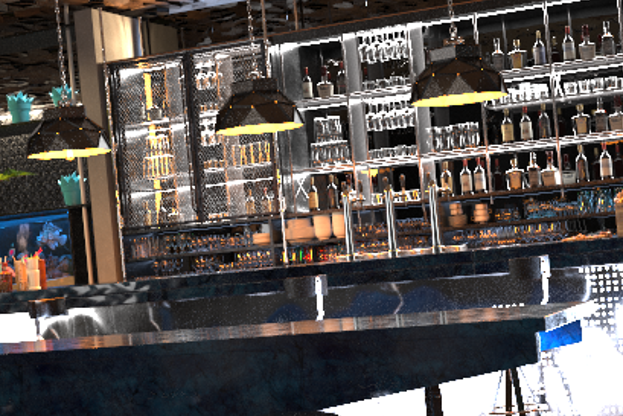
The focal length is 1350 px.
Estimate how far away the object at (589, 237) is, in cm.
753.1
